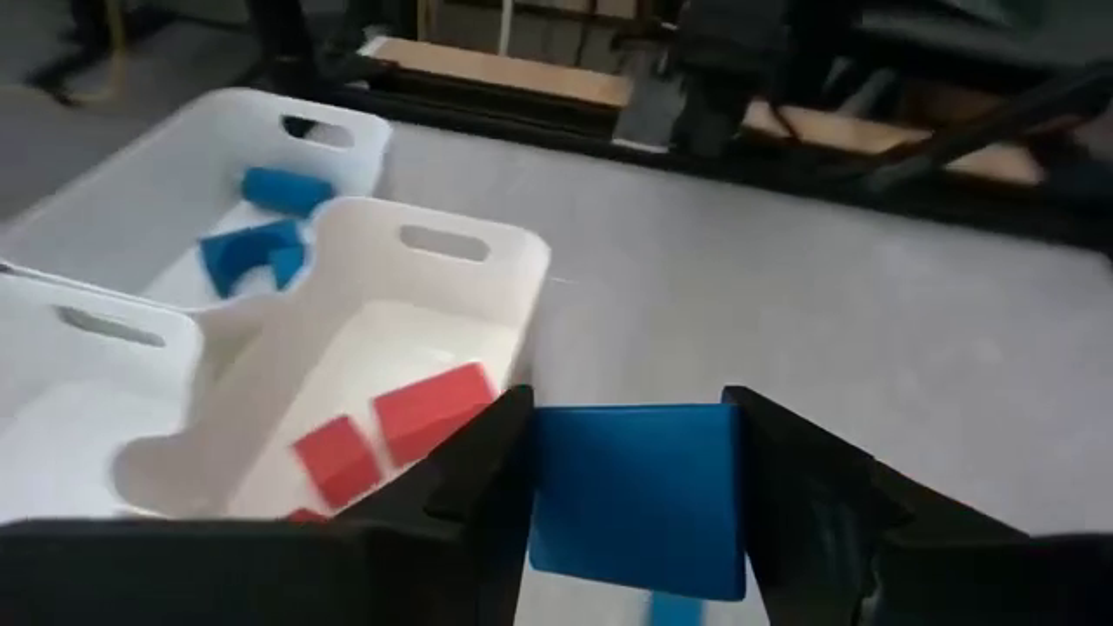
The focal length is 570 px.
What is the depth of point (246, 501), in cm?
28.3
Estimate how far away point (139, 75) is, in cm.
226.9
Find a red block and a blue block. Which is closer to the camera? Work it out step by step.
Red block: at (334, 451), depth ≈ 27.2 cm
Blue block: at (635, 498), depth ≈ 9.3 cm
Depths: 9.3 < 27.2
Closer: blue block
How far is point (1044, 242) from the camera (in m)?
0.489
